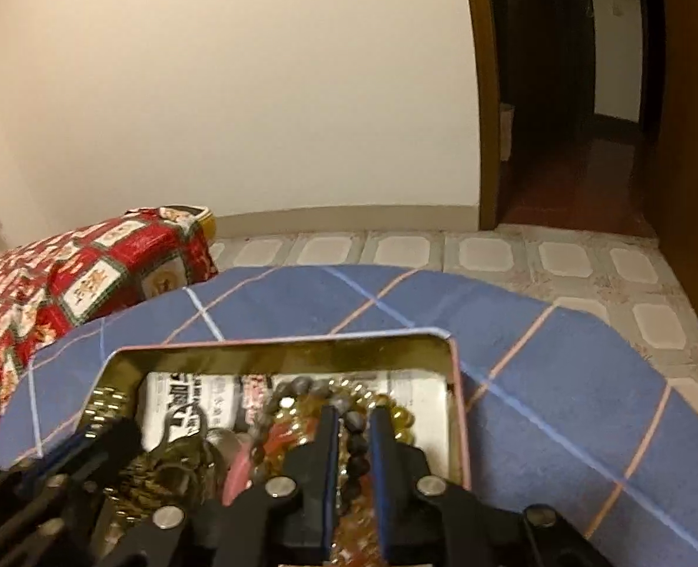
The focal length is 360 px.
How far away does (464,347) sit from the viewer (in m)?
0.19

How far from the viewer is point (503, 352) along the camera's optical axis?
0.587 ft

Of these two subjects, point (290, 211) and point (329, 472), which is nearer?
point (329, 472)

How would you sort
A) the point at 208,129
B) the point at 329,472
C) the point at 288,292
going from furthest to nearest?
the point at 208,129, the point at 288,292, the point at 329,472

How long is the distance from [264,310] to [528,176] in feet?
5.78

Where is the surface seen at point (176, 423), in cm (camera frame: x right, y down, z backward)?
(-10.4, 8.2, -18.7)

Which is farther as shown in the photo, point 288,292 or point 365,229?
point 365,229

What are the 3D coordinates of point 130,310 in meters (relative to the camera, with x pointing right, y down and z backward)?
(-0.198, 0.019, -0.285)

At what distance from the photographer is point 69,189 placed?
1542 mm

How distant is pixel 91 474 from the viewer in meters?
0.09

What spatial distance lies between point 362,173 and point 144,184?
102.3 cm

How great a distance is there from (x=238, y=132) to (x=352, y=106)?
44.0 cm

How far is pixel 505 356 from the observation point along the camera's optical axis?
6.97 inches

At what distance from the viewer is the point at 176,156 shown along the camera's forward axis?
1.33m

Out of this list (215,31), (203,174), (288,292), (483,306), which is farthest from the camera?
(203,174)

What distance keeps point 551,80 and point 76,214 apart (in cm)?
323.8

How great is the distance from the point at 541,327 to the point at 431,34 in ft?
3.46

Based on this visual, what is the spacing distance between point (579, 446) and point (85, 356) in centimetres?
35.3

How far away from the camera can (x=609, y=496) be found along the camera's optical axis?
4.21 inches

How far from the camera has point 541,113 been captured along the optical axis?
2190mm

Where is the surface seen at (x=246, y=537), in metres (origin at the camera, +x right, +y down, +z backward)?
(-0.020, 0.049, -0.055)

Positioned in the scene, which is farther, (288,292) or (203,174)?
(203,174)

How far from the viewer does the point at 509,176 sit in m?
1.62
